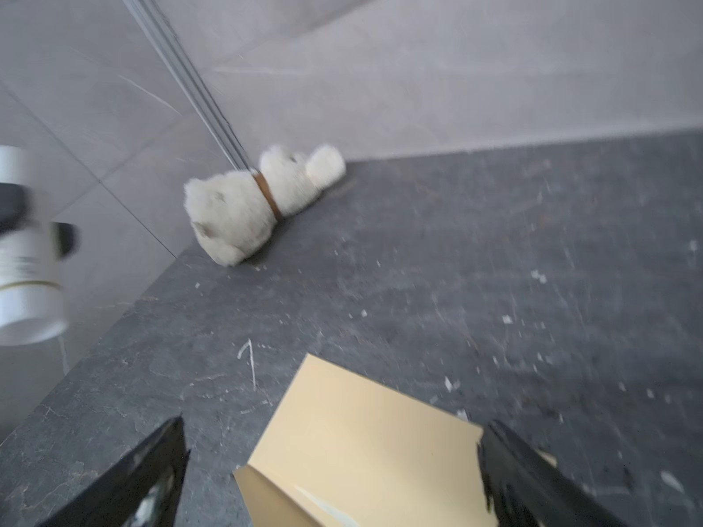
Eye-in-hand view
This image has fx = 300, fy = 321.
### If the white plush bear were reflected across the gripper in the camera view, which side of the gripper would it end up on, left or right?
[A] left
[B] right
B

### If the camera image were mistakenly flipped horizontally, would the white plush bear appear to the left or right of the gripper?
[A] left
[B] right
B

